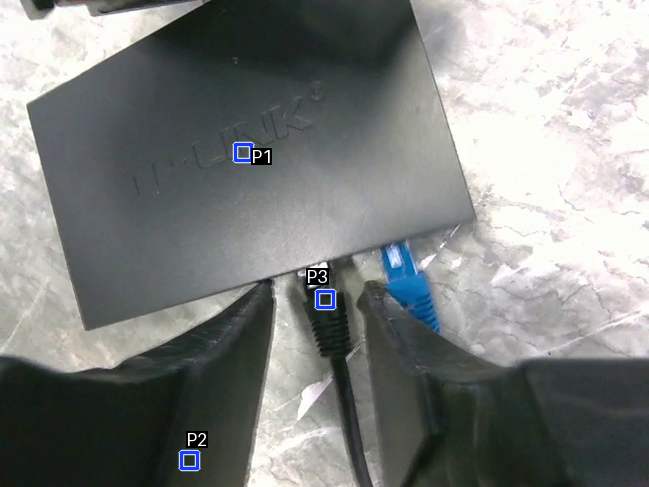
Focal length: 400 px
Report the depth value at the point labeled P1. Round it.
About 14 centimetres.

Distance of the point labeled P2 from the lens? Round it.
About 7 centimetres.

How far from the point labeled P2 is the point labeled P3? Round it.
About 8 centimetres.

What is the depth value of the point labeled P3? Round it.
About 15 centimetres.

